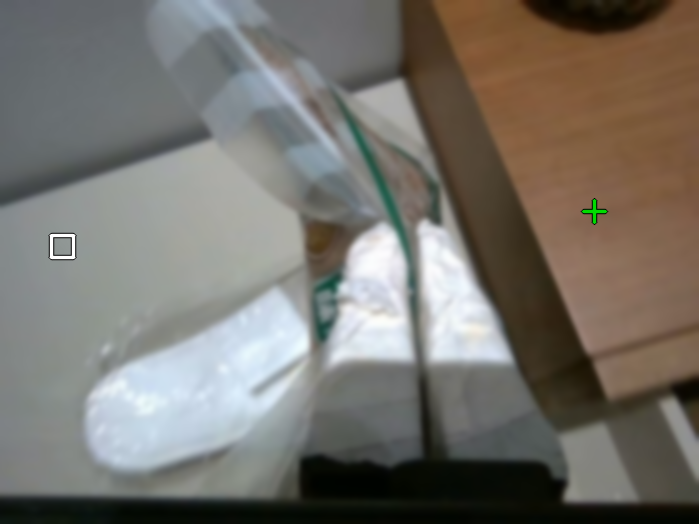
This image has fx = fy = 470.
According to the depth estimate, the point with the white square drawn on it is forty-eight centimetres from the camera.
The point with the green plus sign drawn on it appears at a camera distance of twenty-five centimetres.
